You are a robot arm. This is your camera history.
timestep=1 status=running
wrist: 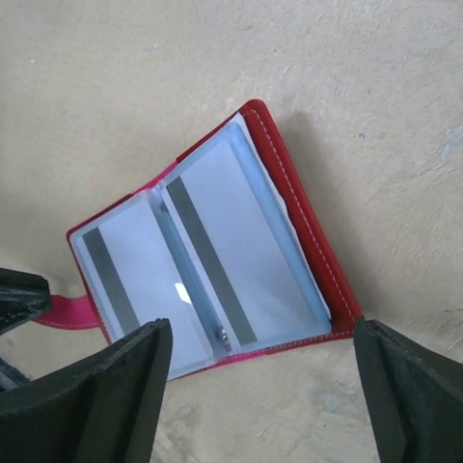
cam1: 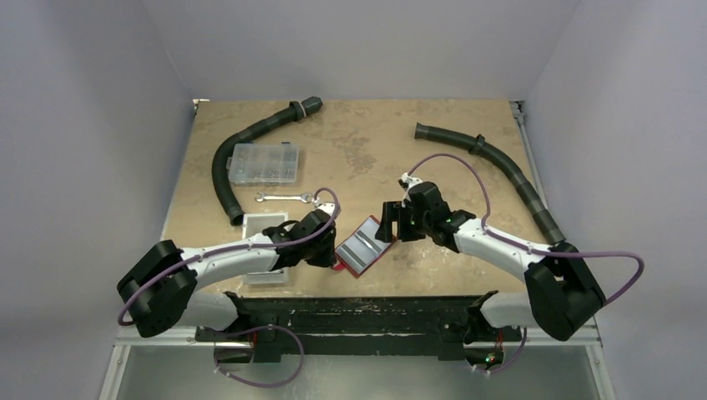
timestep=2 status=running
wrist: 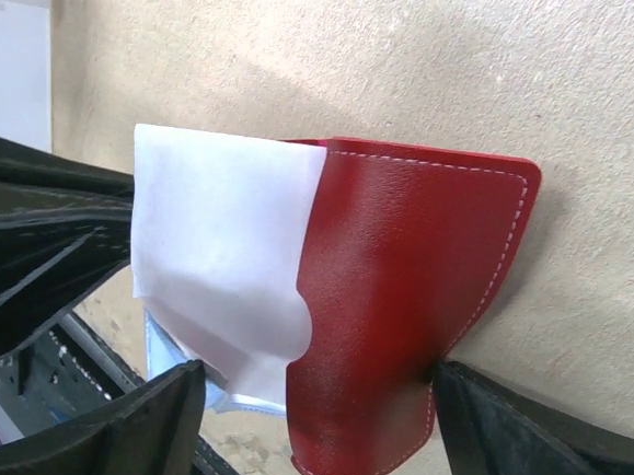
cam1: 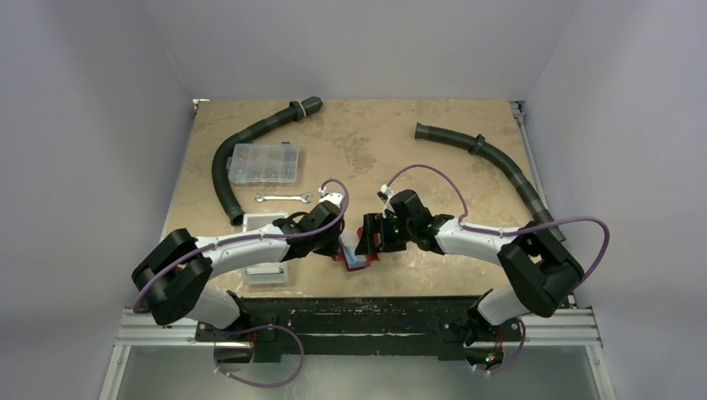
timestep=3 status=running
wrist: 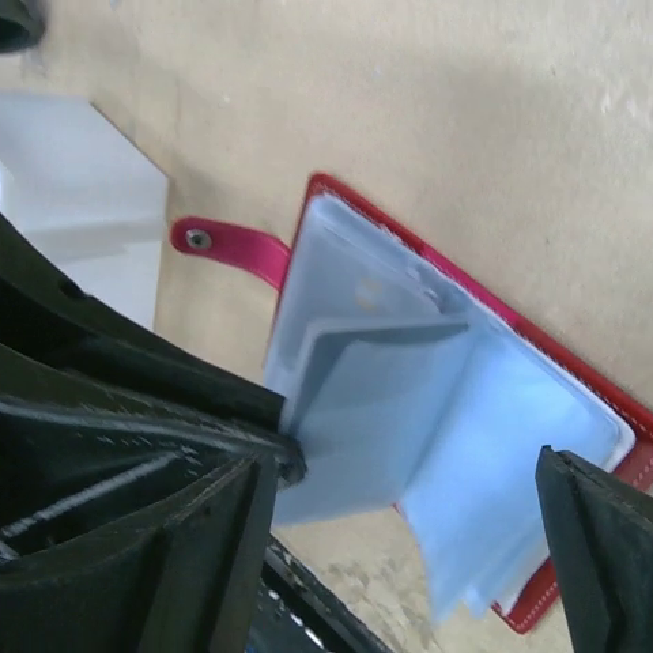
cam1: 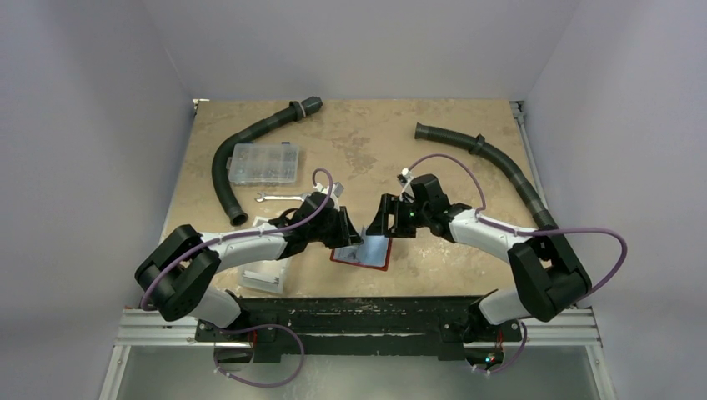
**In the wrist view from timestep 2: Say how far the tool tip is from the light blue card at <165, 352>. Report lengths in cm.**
~5.2 centimeters

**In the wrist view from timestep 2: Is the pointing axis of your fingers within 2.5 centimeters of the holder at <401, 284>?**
nope

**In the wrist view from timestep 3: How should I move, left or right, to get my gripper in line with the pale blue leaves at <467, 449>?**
right

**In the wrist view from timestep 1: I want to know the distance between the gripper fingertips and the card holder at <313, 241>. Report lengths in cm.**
~4.7 centimeters

